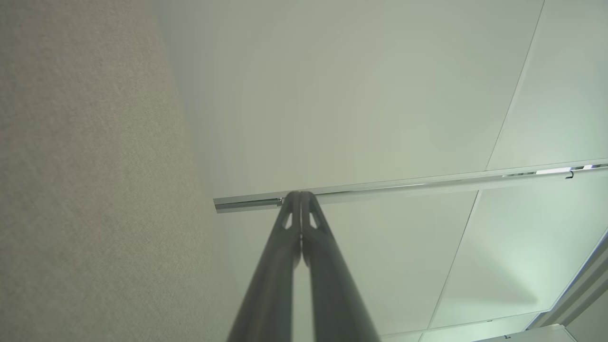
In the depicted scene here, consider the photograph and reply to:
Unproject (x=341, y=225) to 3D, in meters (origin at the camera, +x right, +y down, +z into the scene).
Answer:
(0.142, 0.169, 0.906)

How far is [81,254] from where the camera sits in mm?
154

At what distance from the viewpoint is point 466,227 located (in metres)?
0.974

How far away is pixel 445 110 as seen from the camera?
0.722 metres

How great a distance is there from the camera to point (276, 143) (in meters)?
0.722

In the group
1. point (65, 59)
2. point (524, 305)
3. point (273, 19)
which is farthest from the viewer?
point (524, 305)

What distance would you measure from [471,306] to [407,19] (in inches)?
56.58

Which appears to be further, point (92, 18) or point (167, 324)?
point (167, 324)

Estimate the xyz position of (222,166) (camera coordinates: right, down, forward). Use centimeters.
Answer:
(-26.2, -5.1, 74.0)

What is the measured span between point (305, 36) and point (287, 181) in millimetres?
428

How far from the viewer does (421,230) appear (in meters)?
0.955

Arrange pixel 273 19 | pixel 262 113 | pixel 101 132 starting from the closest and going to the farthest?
pixel 101 132, pixel 273 19, pixel 262 113

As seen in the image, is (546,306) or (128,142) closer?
(128,142)

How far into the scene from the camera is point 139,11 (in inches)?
10.75

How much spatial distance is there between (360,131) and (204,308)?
0.615 metres

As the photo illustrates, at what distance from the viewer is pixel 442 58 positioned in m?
0.645

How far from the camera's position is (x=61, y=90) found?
0.152 meters

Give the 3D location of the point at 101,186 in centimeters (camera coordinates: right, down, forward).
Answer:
(-16.0, 0.4, 17.8)

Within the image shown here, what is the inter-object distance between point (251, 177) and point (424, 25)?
0.662 meters

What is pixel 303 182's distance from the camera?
801 millimetres

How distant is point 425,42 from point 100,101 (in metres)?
0.734

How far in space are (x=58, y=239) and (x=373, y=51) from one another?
2.328 feet

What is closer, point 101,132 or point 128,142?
point 101,132
